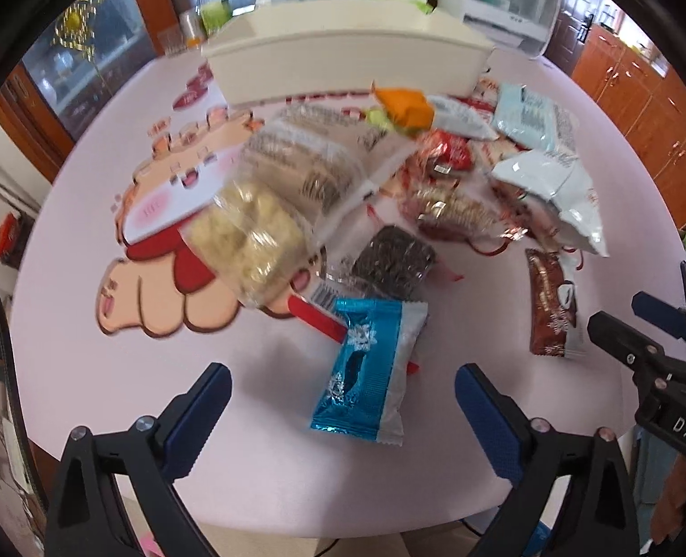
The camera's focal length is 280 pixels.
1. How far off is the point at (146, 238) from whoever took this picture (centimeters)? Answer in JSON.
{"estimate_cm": 19.3}
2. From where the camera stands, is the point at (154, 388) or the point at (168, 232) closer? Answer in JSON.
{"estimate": "point at (154, 388)"}
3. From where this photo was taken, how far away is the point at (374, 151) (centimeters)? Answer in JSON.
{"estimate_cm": 17.1}
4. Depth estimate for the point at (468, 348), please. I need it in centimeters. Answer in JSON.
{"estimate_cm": 15.5}
